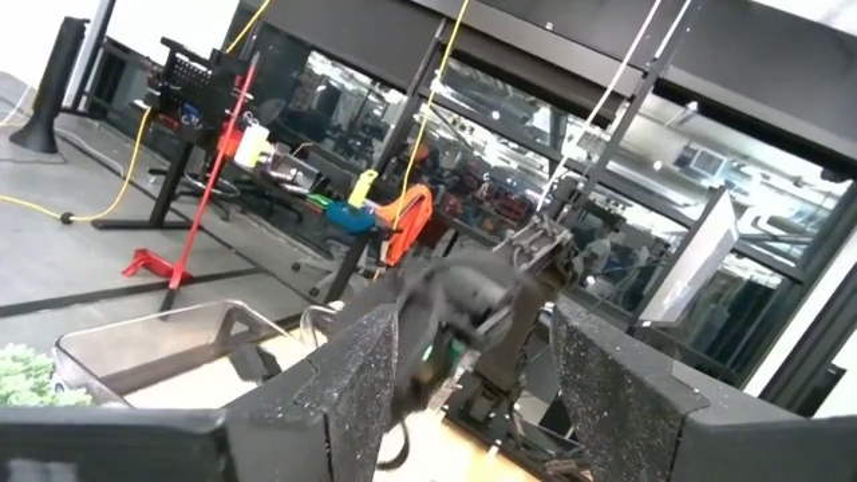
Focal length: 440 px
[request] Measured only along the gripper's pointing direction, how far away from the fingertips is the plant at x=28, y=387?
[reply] Approximately 14.4 cm.
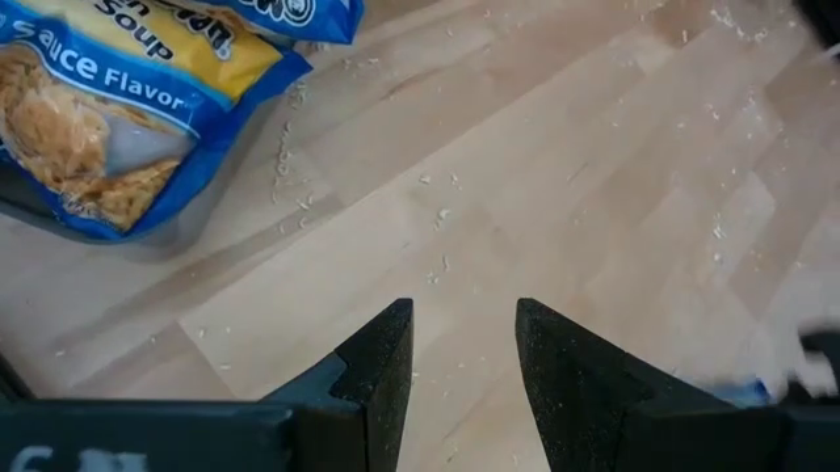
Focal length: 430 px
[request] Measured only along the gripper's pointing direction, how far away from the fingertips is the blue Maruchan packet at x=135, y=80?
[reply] Approximately 7.9 cm.
